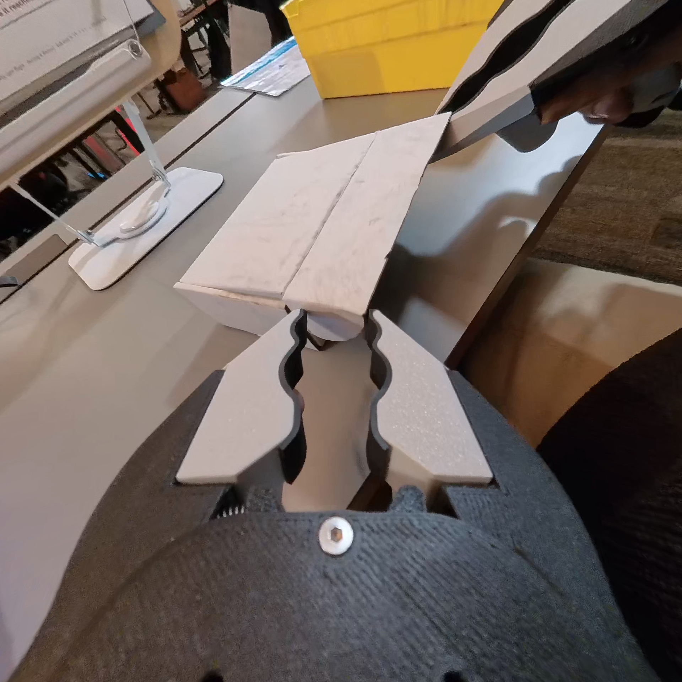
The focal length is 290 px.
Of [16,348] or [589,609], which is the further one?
[16,348]

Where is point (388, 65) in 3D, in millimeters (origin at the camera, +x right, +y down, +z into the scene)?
(57, -331, 344)

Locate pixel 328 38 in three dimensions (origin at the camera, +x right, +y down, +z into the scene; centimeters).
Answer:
(-1.6, -37.4, 35.4)

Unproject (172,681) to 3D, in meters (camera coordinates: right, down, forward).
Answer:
(-0.021, 0.043, 0.036)

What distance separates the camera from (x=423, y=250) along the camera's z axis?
0.221 meters

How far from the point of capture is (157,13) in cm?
28.5

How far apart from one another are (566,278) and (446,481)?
29.0 centimetres

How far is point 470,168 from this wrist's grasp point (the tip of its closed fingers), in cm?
20.3

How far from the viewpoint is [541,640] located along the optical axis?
40 mm

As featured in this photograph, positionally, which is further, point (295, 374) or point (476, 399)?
point (295, 374)

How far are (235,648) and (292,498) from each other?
5.10 inches

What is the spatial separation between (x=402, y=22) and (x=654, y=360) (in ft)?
1.282

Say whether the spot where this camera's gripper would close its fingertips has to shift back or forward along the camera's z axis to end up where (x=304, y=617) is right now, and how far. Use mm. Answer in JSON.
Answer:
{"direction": "back", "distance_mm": 111}

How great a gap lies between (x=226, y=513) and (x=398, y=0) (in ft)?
1.471

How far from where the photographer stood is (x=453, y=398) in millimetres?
84

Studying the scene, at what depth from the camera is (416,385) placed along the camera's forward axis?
0.088 m

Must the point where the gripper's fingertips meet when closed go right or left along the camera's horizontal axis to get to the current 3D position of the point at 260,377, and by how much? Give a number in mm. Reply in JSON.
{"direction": "left", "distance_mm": 26}

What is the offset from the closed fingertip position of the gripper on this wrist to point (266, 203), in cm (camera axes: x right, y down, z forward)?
(-5.5, -8.8, 5.9)

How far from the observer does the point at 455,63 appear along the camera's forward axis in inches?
12.10

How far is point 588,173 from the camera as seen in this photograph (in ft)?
3.686

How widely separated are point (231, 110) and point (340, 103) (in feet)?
0.923

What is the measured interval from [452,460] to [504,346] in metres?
0.224

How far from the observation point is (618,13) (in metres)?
0.126

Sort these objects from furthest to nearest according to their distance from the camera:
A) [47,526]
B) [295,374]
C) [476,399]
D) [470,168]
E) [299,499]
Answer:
[470,168] > [47,526] > [299,499] > [295,374] > [476,399]

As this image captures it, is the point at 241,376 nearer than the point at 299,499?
Yes

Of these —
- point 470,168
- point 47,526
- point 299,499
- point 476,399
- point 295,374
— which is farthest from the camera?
point 470,168

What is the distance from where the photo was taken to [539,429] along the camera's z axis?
0.209 m
